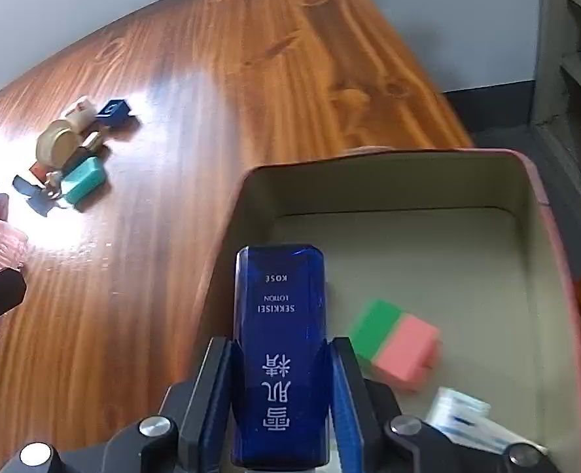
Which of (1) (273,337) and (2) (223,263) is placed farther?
(2) (223,263)

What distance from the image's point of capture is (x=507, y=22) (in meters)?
0.91

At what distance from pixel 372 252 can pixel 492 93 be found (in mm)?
1156

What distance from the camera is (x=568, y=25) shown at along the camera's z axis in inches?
34.10

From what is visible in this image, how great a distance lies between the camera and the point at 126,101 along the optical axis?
1.457 ft

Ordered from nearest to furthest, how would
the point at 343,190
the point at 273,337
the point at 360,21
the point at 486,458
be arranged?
the point at 486,458 → the point at 273,337 → the point at 343,190 → the point at 360,21

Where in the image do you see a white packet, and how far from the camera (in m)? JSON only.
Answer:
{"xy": [466, 418], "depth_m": 0.165}

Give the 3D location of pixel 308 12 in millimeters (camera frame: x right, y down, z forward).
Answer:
(27, -308, 493)

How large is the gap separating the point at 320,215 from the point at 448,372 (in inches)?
5.45

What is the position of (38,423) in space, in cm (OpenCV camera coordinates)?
(-20.0, 14.8, 25.0)

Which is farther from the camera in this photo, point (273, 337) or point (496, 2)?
point (496, 2)

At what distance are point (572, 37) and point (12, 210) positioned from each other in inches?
56.50

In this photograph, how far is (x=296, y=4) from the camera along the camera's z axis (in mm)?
518

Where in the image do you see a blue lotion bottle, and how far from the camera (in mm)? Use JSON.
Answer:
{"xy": [280, 357], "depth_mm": 111}

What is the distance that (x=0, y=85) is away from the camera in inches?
35.14

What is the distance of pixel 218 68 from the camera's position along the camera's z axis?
1.511ft

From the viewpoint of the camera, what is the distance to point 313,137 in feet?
1.11

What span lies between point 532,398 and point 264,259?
17.2 cm

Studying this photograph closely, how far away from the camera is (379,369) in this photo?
7.38 inches
